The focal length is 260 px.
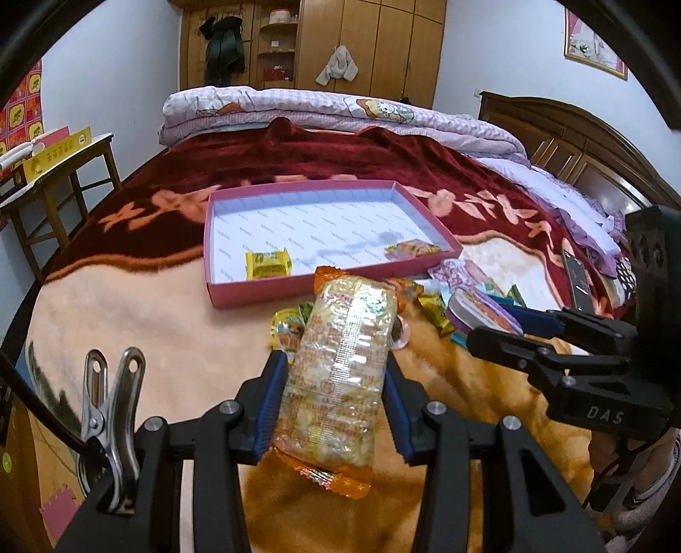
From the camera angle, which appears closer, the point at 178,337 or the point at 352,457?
the point at 352,457

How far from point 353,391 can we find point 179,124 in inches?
46.90

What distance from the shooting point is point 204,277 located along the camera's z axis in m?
0.24

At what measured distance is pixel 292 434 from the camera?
9.1 centimetres

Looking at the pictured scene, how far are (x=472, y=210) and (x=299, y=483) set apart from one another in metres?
0.50

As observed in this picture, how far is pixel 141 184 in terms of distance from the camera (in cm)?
42.1

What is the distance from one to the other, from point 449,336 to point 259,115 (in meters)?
1.05

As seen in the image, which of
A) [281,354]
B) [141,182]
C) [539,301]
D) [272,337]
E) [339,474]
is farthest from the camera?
[141,182]

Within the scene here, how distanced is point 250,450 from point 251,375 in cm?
12.7

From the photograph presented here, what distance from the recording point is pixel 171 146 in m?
0.85

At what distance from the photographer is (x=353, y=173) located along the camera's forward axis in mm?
505

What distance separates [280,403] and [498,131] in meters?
1.66

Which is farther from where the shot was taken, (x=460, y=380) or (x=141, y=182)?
(x=141, y=182)

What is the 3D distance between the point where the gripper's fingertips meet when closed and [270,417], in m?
0.05

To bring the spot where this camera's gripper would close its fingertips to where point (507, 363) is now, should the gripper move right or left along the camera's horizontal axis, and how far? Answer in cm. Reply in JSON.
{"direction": "right", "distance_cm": 9.5}

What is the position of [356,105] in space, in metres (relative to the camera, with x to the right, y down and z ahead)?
(0.117, -0.803, 0.916)

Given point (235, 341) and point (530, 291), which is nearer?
point (235, 341)

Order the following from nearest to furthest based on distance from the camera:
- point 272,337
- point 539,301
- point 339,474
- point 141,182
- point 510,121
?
point 339,474 < point 272,337 < point 539,301 < point 141,182 < point 510,121

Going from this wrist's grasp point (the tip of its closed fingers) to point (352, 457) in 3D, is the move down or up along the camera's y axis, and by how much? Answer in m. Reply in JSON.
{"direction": "down", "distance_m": 0.029}

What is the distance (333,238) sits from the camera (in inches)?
11.93

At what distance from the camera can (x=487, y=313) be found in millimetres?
141

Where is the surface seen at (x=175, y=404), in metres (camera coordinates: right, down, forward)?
(-0.117, 0.086, 0.159)

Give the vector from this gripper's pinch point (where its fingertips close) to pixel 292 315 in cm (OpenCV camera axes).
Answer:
(-2.9, -1.6, 7.2)

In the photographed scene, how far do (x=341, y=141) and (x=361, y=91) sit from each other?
2.24 metres

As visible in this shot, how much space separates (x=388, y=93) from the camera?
223.0cm

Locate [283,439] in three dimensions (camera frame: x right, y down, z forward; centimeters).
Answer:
(-1.9, 5.9, 9.1)

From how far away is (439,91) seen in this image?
2151mm
